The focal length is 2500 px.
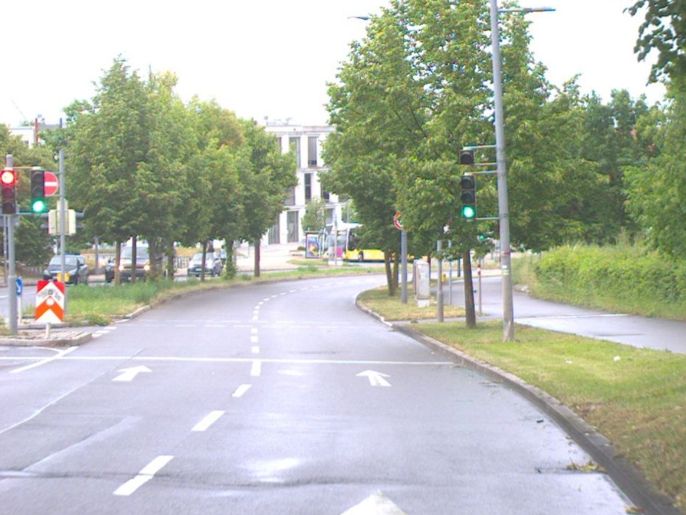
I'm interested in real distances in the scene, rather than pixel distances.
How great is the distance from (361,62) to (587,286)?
953 inches

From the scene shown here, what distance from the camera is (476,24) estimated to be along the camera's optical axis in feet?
172

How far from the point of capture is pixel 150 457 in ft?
62.0

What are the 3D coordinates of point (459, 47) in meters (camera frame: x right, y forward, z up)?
(2.48, 53.04, 4.42)

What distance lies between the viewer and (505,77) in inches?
2090

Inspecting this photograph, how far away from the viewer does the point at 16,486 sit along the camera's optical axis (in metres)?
16.6

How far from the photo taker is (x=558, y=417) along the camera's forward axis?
24842mm

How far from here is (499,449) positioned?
20.7m

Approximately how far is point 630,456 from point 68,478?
4207 millimetres

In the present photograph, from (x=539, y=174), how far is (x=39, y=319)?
11.7 meters

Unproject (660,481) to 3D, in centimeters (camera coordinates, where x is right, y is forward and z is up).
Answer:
(208, 1637, -146)

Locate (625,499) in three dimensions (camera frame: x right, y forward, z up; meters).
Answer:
(1.86, 16.38, -1.58)

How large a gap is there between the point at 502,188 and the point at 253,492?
34906mm

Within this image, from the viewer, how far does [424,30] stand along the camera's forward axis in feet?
177

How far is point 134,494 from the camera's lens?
1640 cm

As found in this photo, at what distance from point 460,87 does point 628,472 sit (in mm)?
35377

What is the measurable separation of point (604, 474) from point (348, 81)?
121ft

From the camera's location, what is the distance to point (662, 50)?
17.1 m
